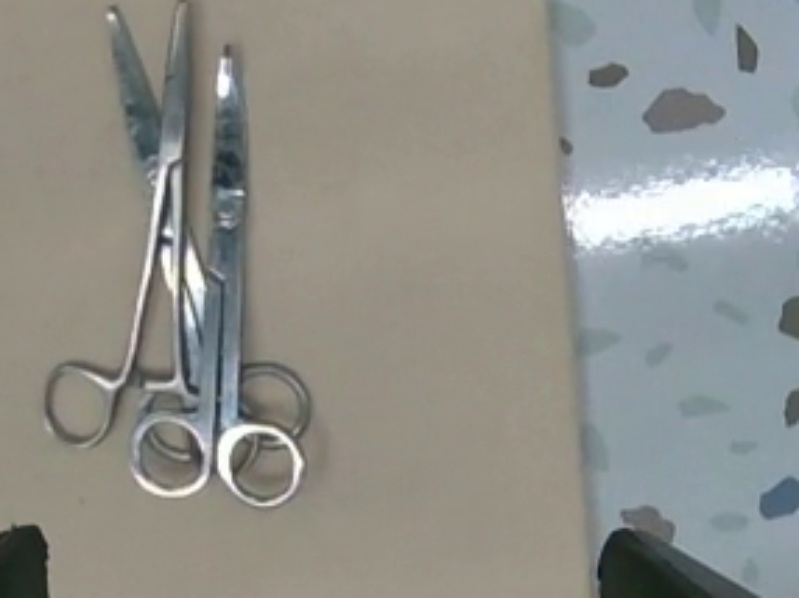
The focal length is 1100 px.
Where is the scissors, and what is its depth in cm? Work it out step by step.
Pixel: (213, 420)
Endpoints: (217, 76), (217, 476)
Size in pixels = 476 - 76 = 400 px
Actual size ≈ 12.1 cm
Depth = focal length * actual size / size in pixels = 1100 * 12.1 / 400 = 33.3 cm
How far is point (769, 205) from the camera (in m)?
0.307
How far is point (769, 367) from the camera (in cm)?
32.6
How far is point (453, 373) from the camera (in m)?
0.333
